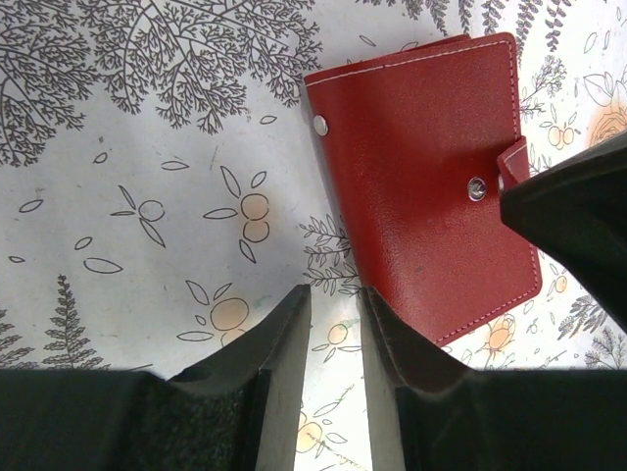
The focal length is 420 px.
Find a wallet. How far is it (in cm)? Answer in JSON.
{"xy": [416, 108], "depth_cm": 14.1}
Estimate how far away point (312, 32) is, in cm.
13.9
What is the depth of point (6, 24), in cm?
10.3
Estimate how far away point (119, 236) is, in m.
0.122
